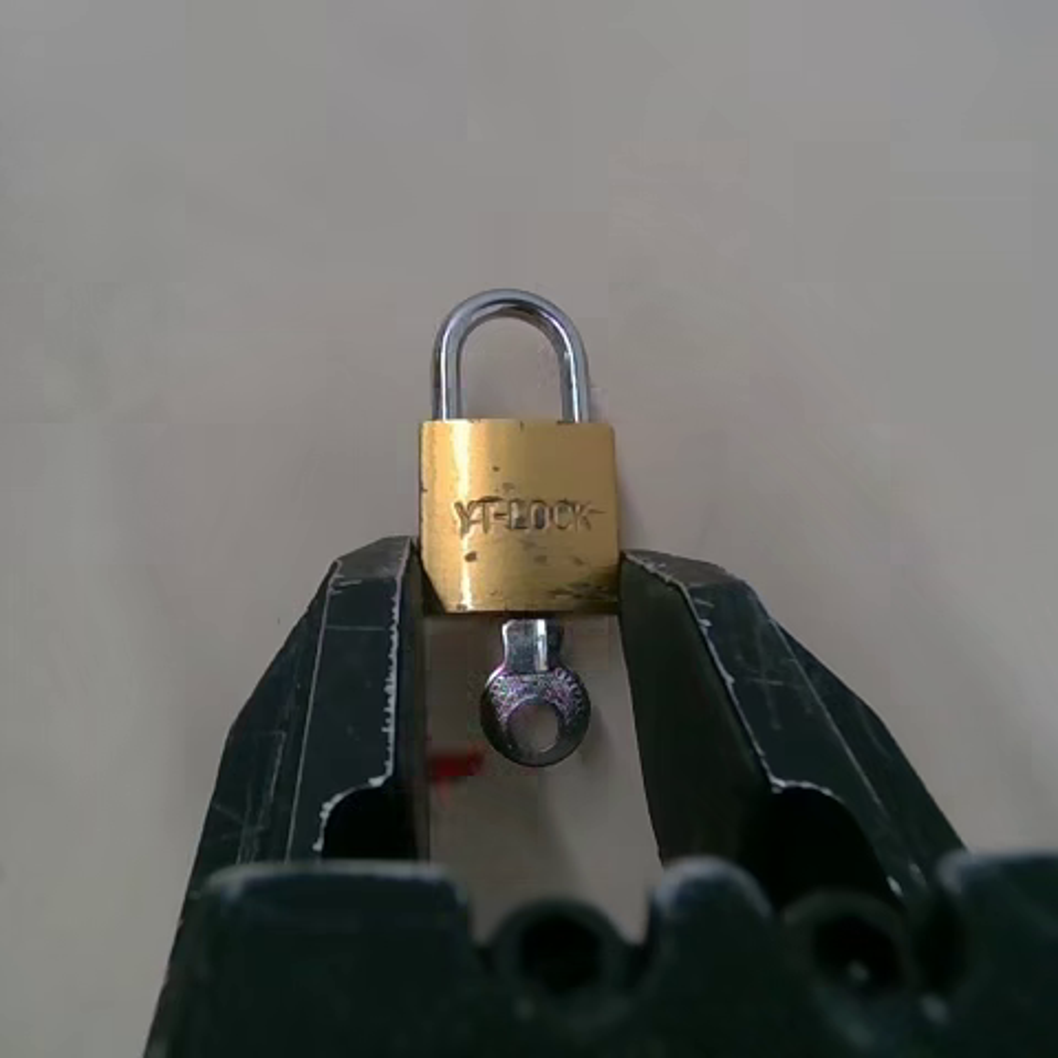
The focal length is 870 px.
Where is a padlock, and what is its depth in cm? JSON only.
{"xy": [519, 494], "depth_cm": 10.3}
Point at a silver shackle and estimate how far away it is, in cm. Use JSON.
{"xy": [523, 307], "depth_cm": 11.2}
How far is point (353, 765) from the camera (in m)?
0.064
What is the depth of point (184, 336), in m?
0.125
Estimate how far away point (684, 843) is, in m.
0.078
